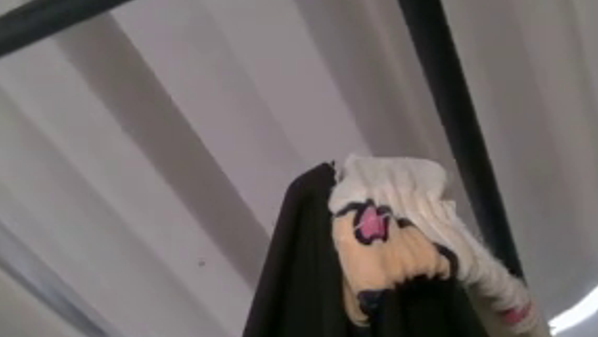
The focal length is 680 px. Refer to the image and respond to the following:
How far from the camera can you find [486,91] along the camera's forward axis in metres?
0.979

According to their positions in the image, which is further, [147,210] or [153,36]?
[147,210]

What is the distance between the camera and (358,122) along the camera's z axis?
3.289ft

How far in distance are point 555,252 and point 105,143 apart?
0.799 metres

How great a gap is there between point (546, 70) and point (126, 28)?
1.895 feet

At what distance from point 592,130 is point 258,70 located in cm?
50.4

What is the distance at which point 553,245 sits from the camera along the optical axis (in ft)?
3.926

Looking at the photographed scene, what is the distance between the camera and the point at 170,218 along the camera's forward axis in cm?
117.7

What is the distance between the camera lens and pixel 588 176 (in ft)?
3.549

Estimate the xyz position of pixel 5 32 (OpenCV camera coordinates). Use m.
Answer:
(-0.169, -0.078, 0.390)

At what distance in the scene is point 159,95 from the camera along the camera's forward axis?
3.276 ft

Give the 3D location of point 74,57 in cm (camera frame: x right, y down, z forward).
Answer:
(-31.5, -15.4, 95.4)

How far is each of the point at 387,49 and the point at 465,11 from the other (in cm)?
11.1

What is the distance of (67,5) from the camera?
37.7 centimetres

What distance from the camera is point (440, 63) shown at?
0.391m

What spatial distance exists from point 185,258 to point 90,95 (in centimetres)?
38.9

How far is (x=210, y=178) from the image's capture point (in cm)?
111.0

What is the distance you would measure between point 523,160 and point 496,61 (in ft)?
0.651

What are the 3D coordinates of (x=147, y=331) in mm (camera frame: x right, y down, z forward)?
(-329, 359, 1453)
